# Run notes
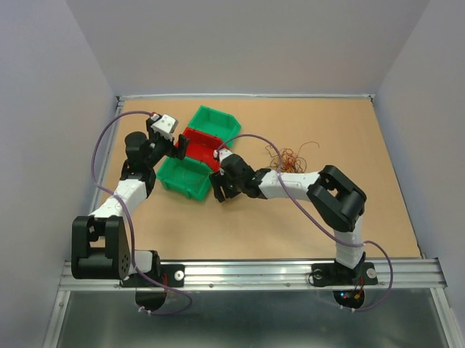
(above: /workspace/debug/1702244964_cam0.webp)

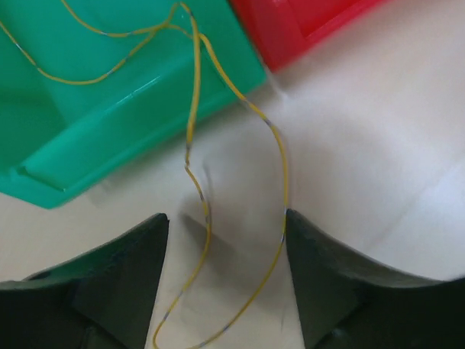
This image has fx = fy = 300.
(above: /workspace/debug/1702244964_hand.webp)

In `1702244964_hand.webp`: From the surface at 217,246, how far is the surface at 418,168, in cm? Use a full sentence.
The segment joining the surface at 217,246 and the surface at 418,168 has a length of 11 cm.

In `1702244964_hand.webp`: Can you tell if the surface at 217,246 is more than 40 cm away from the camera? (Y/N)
N.

